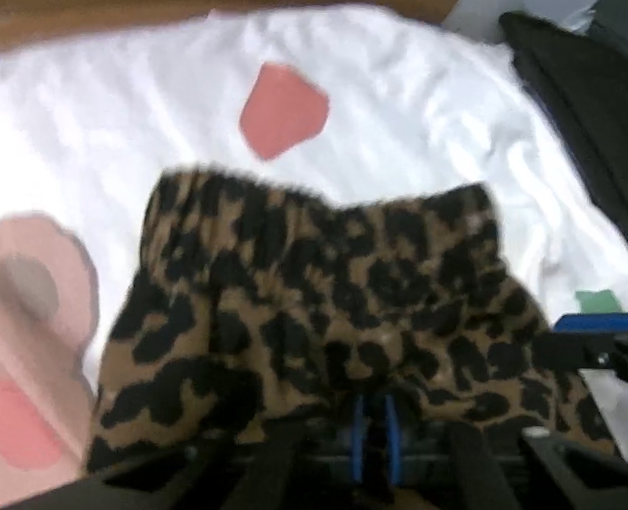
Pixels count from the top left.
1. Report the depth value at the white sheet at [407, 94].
29.3 cm
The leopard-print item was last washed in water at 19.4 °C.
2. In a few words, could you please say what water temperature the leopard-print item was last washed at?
19.4 °C
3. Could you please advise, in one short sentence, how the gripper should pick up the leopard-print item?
Pinch its gathered edge gently and lift slowly so the fabric does not snag.
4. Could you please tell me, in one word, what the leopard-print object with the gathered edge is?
Garment
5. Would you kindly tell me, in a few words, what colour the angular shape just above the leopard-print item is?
Pinkish red
